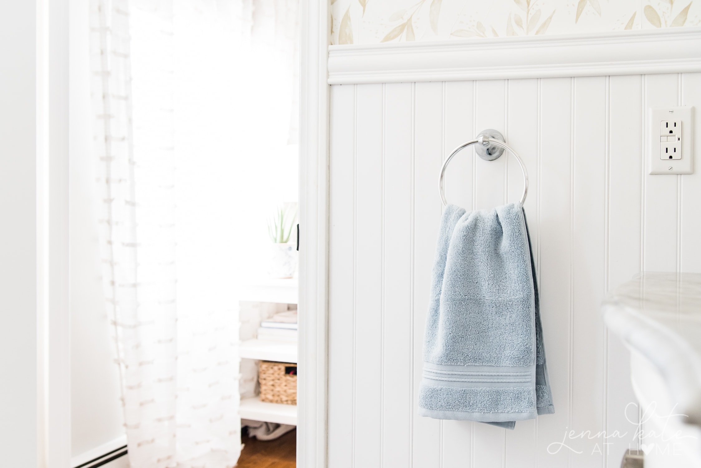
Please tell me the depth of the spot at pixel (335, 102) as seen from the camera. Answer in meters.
Approximately 1.160 m.
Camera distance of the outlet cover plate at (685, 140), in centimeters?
Roughly 101.2 cm.
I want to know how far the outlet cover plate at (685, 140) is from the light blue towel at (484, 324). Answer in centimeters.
Best guess: 45.9 cm.
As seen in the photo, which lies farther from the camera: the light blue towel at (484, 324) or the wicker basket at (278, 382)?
The wicker basket, by depth.
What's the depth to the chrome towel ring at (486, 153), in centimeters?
107.5 cm from the camera.
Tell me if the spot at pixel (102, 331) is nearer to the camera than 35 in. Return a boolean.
false
